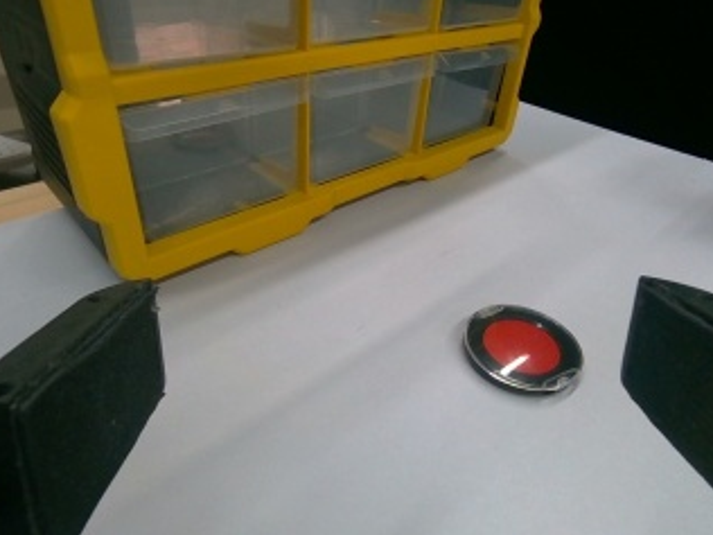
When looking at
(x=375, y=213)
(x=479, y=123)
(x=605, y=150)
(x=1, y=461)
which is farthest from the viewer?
(x=605, y=150)

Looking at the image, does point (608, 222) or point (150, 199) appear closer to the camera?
point (150, 199)

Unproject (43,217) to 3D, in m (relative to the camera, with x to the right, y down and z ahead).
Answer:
(-0.225, -0.036, 0.343)

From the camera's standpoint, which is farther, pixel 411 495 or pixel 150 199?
pixel 150 199

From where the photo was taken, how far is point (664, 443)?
0.751 feet

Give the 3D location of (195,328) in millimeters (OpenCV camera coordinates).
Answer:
(-89, 34, 268)

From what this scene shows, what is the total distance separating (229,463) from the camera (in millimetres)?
204

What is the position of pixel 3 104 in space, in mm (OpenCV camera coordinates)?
(-834, -384, 1120)

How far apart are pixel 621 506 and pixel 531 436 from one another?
4.2 centimetres

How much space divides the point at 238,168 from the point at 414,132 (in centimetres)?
16.9

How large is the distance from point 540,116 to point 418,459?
514 mm

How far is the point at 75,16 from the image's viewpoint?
197mm

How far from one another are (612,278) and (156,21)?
12.29 inches

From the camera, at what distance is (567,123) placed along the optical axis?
0.589 meters

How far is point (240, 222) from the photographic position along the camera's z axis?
0.311 m

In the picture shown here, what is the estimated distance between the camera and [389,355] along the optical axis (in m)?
0.263

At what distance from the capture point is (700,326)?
0.076 metres

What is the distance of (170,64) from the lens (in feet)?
0.793

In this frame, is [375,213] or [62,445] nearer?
[62,445]

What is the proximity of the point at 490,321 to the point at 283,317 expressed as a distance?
0.385ft

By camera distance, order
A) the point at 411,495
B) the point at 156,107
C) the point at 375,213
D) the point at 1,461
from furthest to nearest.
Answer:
the point at 375,213 > the point at 156,107 > the point at 411,495 > the point at 1,461

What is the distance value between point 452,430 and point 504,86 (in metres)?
0.358

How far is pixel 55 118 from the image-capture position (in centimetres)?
21.3
